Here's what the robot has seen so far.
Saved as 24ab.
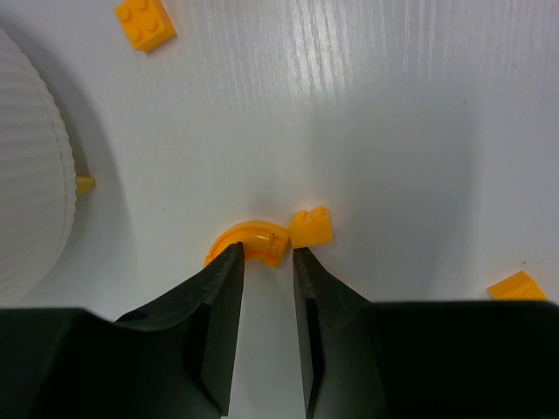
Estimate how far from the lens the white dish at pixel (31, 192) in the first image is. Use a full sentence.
The distance between the lens and the white dish at pixel (31, 192) in the first image is 12.0 centimeters.

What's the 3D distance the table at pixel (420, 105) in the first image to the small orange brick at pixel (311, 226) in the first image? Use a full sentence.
The straight-line distance between the table at pixel (420, 105) in the first image and the small orange brick at pixel (311, 226) in the first image is 6.1 centimeters.

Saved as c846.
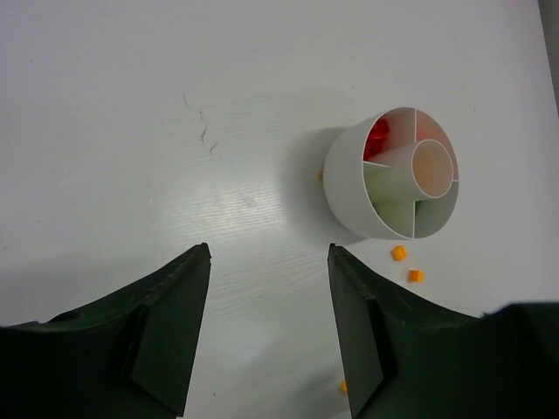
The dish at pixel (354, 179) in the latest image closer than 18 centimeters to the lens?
no

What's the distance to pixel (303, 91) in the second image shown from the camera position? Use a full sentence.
Pixel (303, 91) in the second image shown lies at roughly 42.7 centimeters from the camera.

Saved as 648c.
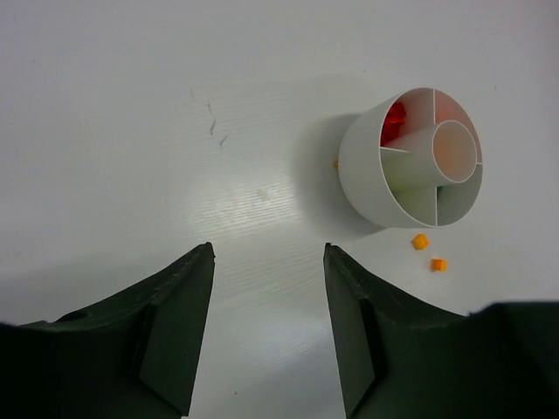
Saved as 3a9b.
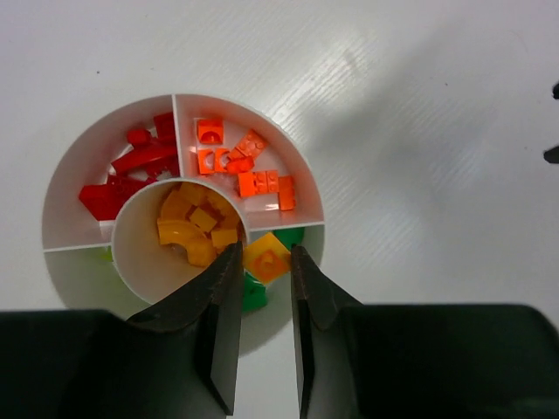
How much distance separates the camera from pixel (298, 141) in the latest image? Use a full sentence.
From the look of it, pixel (298, 141) in the latest image is 27.3 centimeters from the camera.

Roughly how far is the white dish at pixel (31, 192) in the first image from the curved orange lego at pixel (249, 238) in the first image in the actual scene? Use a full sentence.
The Euclidean distance from the white dish at pixel (31, 192) in the first image to the curved orange lego at pixel (249, 238) in the first image measures 8.2 centimeters.

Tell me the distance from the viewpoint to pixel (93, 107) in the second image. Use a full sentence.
Relative to the camera, pixel (93, 107) in the second image sits at a depth of 32.0 centimeters.

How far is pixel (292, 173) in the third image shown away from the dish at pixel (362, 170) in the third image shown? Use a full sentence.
Going straight from pixel (292, 173) in the third image shown to the dish at pixel (362, 170) in the third image shown covers 8.2 centimeters.

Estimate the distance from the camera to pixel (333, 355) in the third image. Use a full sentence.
From the look of it, pixel (333, 355) in the third image is 39.4 centimeters from the camera.

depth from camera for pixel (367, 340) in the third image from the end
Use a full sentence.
Seen from the camera, pixel (367, 340) in the third image from the end lies at a depth of 8.0 centimeters.

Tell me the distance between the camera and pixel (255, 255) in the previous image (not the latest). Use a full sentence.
From the lens, pixel (255, 255) in the previous image (not the latest) is about 36.4 centimeters away.

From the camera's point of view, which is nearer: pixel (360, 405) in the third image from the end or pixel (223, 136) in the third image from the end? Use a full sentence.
Of pixel (360, 405) in the third image from the end and pixel (223, 136) in the third image from the end, the shallower in depth is pixel (360, 405) in the third image from the end.

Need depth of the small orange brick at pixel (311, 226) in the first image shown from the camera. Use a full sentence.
Measured from the camera, the small orange brick at pixel (311, 226) in the first image shown is 13.7 centimeters away.

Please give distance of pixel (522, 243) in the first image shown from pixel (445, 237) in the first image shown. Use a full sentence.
Measured point to point, pixel (522, 243) in the first image shown and pixel (445, 237) in the first image shown are 2.9 centimeters apart.

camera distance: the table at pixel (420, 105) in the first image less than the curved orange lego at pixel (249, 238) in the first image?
yes

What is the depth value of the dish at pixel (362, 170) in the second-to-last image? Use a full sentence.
The range from the camera to the dish at pixel (362, 170) in the second-to-last image is 34.8 centimeters.

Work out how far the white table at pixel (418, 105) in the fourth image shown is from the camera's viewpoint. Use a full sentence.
The white table at pixel (418, 105) in the fourth image shown is at a depth of 28.3 centimeters.

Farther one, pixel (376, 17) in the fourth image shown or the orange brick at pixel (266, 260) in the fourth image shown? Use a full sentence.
Of the pair pixel (376, 17) in the fourth image shown and the orange brick at pixel (266, 260) in the fourth image shown, the one farther out is pixel (376, 17) in the fourth image shown.

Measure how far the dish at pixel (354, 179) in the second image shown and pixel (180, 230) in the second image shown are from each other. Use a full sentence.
Measured in 3D, the distance from the dish at pixel (354, 179) in the second image shown to pixel (180, 230) in the second image shown is 18.6 centimeters.

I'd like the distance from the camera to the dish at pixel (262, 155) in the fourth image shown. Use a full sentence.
The dish at pixel (262, 155) in the fourth image shown appears at a camera distance of 23.8 centimeters.

